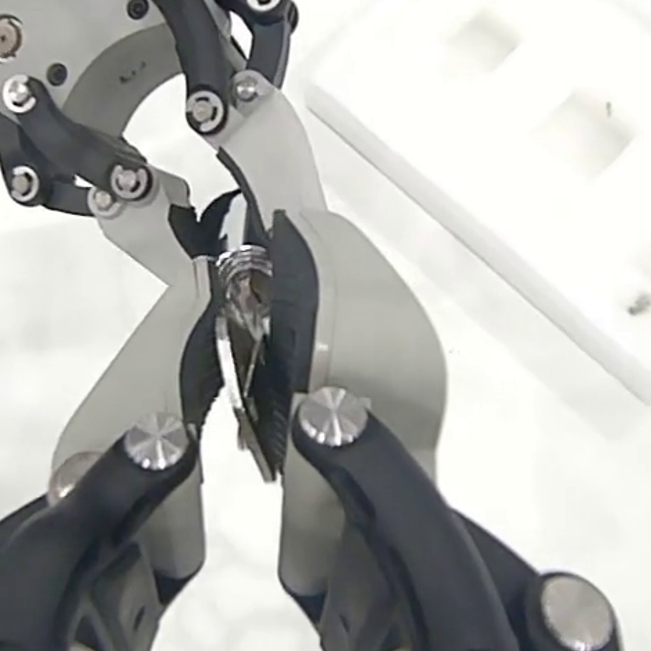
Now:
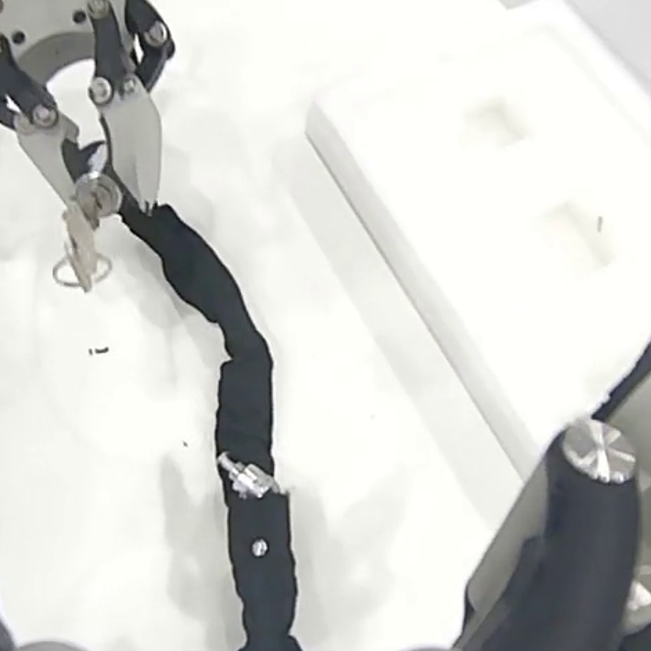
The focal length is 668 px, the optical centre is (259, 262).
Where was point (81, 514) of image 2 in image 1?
[225, 516]
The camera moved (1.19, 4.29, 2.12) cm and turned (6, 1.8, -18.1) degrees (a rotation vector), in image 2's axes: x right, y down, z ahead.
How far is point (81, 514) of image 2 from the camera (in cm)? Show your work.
Same point in image 1: (225, 516)
Lens distortion: small
Corrected for the turn = (225, 516) rotated by (-6, -1.8, 18.1) degrees = (110, 572)
Shift in y = 572 - 514 = 58 px
Pixels from centre = 572 - 262 = 310 px
Depth = (focal length · move down - pixels from centre · move ahead) / shift = (668 · 4.29 - 310 · 2.12) / 58 = (2865.72 - 657.2) / 58 = 2208.52 / 58 = 38.1 cm
